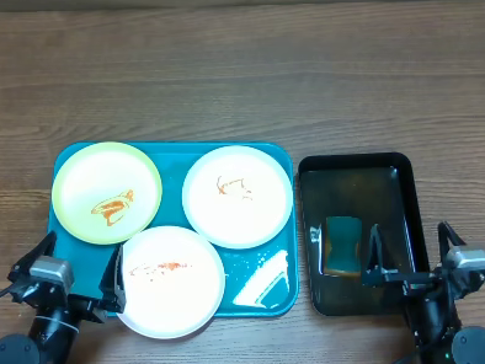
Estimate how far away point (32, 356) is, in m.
0.597
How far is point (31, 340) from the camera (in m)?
0.604
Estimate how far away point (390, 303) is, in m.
0.711
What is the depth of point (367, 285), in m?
0.716
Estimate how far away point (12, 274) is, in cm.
71.3
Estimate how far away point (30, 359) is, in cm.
59.5
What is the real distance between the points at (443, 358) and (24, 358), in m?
0.452
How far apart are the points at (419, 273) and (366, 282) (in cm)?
6.6
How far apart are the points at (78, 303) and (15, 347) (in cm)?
10.6
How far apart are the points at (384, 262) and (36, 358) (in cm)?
42.4
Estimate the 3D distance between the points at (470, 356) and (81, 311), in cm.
44.1
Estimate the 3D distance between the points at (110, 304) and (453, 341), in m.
0.398
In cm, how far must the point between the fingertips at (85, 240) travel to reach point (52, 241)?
4.9
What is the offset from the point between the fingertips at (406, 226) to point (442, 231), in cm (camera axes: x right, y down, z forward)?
4.9, 0.7, 0.3
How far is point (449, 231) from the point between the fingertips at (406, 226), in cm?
5.3
